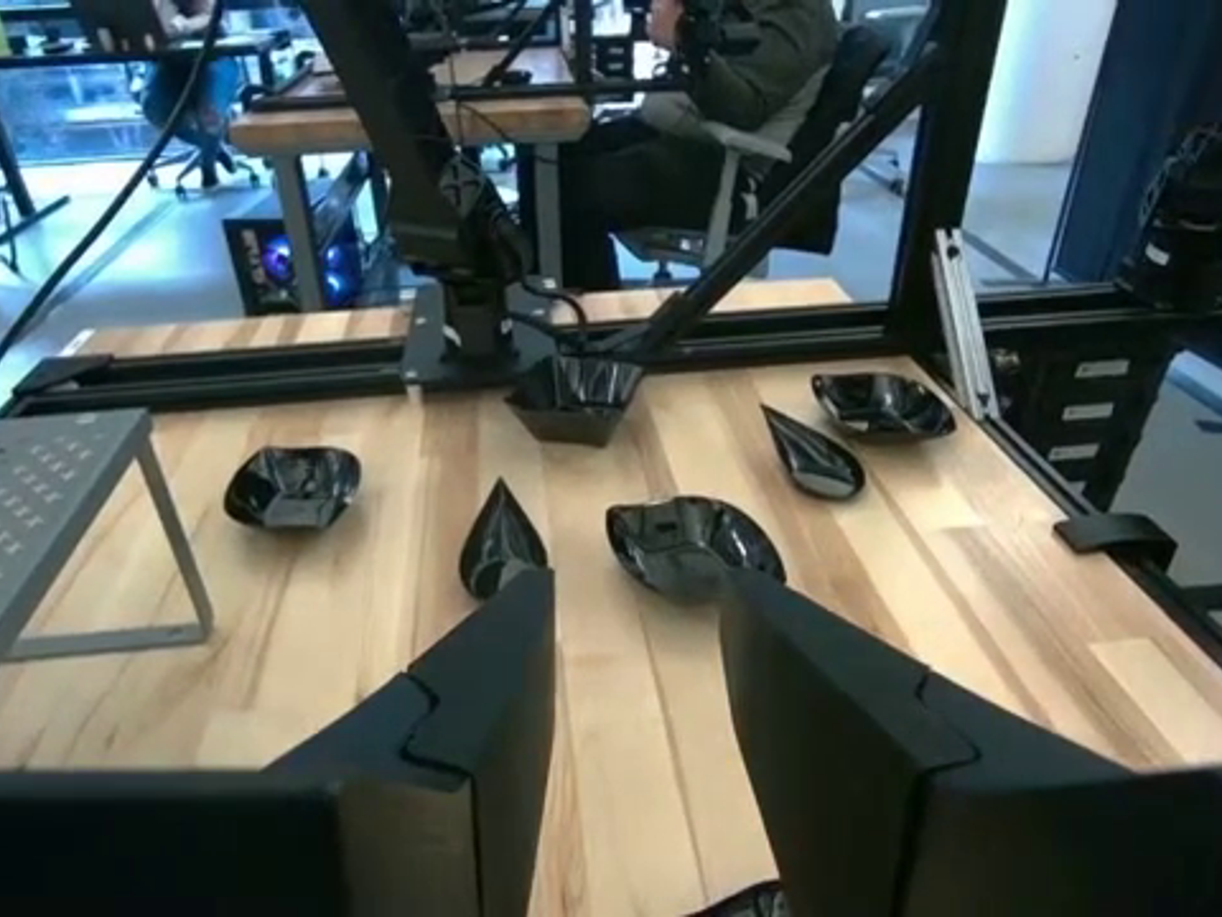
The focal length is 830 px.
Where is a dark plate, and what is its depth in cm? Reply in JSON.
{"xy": [294, 485], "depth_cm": 53.2}
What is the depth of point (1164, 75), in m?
2.404
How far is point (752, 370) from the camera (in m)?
0.687
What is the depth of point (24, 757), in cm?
38.4
